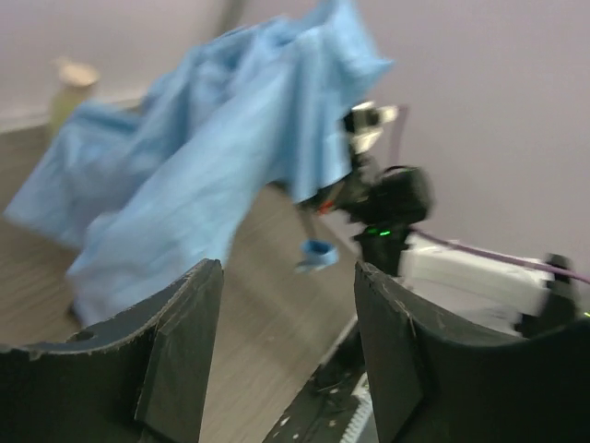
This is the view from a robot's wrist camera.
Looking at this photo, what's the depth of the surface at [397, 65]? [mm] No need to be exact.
The surface at [397, 65] is at a depth of 723 mm.

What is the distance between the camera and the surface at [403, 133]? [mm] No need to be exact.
From where the picture was taken, the surface at [403, 133] is about 771 mm away.

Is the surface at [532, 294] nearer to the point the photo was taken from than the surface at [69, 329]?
Yep.

